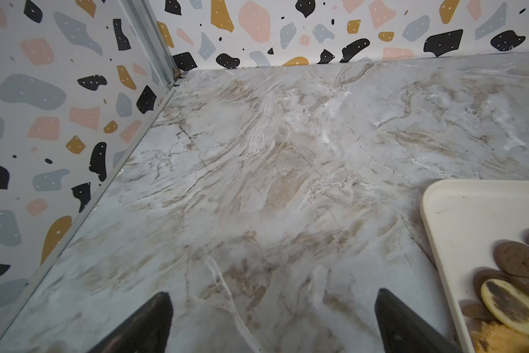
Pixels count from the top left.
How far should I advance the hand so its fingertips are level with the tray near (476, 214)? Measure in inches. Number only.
3.3
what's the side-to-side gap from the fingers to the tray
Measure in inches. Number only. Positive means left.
-6.8
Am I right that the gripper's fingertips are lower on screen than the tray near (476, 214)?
yes
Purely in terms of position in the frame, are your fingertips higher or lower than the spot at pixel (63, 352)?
higher
